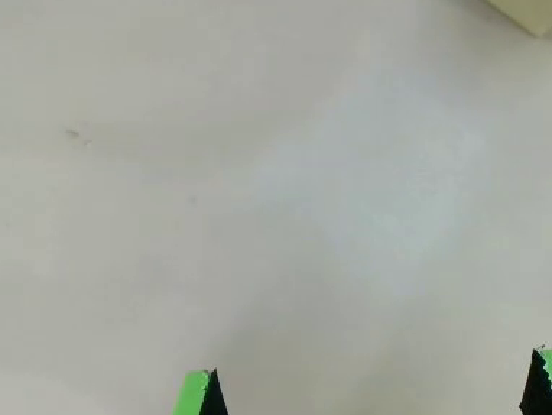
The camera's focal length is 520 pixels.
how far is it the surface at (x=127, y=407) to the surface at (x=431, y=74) About 28.6 centimeters, straight-line.
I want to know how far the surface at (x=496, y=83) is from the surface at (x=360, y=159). I'd say 10.4 centimeters.
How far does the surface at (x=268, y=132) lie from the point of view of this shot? That's 31.9 centimeters.
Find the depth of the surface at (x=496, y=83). 31.2 centimeters from the camera.
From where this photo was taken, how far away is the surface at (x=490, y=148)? It's about 31.0 centimeters away.
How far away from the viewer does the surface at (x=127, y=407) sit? About 31.2 centimeters from the camera.
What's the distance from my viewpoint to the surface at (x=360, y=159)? I'd estimate 31.4 centimeters.
